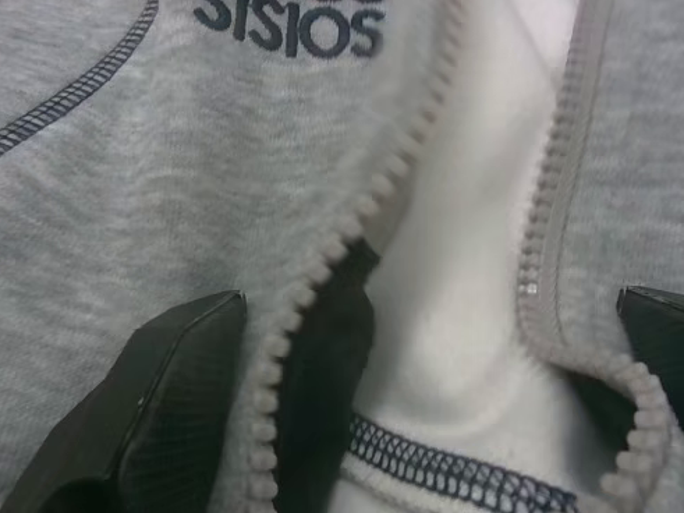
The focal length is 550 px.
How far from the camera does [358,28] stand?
10.9cm

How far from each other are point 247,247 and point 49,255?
3.5cm

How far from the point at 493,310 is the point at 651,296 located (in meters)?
0.026

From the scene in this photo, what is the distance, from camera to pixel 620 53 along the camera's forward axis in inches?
4.28

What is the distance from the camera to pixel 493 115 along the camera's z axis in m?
0.109

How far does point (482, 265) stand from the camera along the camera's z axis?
10.1 cm

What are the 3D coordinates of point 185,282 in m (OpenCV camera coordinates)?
(-0.027, 0.004, 0.096)

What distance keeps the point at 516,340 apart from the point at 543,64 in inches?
2.29

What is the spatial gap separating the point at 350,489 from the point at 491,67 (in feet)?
0.282

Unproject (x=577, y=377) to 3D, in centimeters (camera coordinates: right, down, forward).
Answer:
(3.8, 1.9, 8.5)

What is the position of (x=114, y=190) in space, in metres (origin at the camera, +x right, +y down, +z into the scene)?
(-0.040, -0.012, 0.099)

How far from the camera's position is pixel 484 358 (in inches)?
3.71

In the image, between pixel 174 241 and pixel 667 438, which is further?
pixel 174 241

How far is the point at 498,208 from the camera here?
0.103 metres

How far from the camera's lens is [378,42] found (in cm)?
10.9

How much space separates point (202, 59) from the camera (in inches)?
4.24

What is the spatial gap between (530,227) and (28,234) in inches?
3.54

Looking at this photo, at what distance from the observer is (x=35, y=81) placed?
113mm

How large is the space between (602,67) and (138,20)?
0.097 meters

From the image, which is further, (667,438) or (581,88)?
(581,88)
